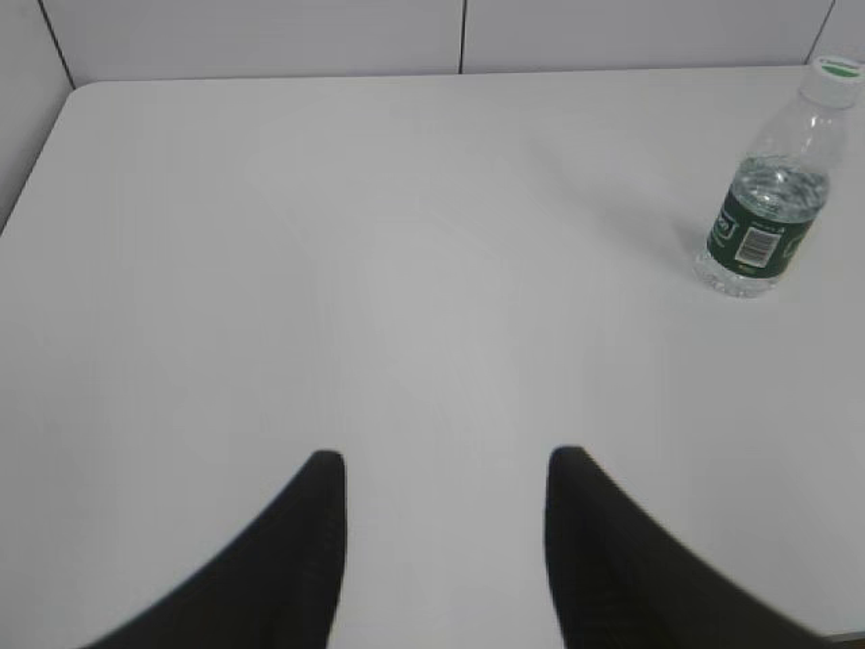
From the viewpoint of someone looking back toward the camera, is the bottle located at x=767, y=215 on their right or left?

left

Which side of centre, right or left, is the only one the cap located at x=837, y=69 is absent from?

left

